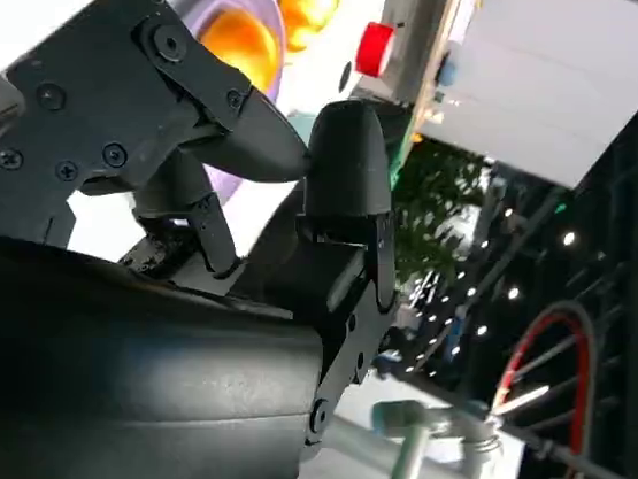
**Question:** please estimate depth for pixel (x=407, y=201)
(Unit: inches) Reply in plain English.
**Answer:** Measured from the camera, pixel (x=407, y=201) is 168.7 in away.

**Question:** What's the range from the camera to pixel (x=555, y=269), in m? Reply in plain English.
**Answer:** The z-distance from the camera to pixel (x=555, y=269) is 4.601 m.

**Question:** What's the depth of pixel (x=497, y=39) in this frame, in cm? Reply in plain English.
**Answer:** Pixel (x=497, y=39) is at a depth of 221.8 cm.

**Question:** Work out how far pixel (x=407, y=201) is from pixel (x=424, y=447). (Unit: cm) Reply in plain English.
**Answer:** The distance of pixel (x=407, y=201) from pixel (x=424, y=447) is about 311.3 cm.

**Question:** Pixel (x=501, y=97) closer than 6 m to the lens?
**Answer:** Yes.

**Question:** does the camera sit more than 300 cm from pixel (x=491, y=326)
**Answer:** Yes.

